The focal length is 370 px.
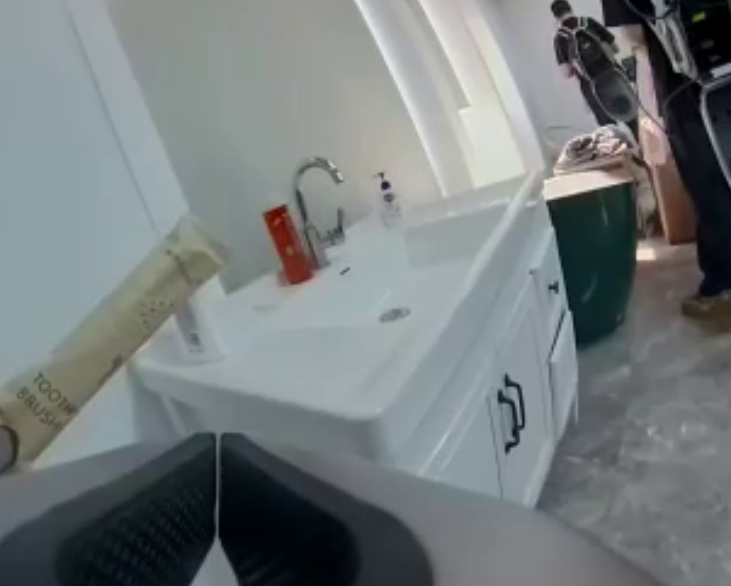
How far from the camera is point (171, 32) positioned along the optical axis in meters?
0.81

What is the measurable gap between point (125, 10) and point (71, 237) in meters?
0.74

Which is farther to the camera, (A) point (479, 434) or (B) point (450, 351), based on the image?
(A) point (479, 434)

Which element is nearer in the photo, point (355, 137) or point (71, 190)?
point (71, 190)

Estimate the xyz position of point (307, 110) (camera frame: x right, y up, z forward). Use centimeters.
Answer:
(-18.1, 66.1, 124.1)

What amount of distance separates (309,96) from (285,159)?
1.098 feet

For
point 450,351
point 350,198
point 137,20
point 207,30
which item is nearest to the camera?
point 450,351

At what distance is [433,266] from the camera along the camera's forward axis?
1.05 m

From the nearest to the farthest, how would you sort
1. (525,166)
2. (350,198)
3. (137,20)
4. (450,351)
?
(450,351)
(137,20)
(350,198)
(525,166)

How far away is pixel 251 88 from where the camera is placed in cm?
103.6

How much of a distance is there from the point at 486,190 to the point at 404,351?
85.3cm

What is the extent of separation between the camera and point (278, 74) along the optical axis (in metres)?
1.14

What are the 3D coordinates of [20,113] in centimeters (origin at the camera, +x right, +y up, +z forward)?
(-59.5, 32.2, 41.0)

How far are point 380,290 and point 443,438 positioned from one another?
0.56 m

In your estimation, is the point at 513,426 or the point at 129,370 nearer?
the point at 129,370

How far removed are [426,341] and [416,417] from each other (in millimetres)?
75

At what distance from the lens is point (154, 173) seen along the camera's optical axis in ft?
2.07

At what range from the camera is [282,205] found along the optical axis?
2.548ft

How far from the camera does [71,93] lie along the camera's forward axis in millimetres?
488

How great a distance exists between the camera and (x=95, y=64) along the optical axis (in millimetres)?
524

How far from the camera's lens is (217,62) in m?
0.93

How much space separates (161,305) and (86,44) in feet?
2.46

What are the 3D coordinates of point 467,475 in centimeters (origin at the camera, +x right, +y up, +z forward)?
(14.4, -23.9, 49.7)
